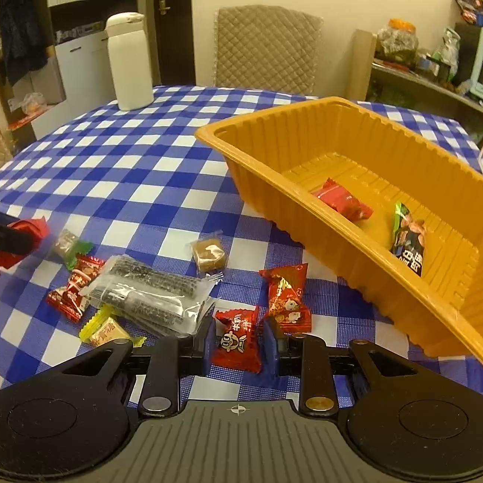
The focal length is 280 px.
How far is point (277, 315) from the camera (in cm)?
16.4
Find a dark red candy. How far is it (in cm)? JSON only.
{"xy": [77, 286], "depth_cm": 17.3}
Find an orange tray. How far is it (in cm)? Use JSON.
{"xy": [350, 260], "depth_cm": 16.8}
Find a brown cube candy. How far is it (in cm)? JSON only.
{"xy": [209, 253], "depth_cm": 19.7}
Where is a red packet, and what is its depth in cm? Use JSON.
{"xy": [341, 199], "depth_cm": 20.3}
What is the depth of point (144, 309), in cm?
15.8
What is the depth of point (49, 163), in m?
0.317
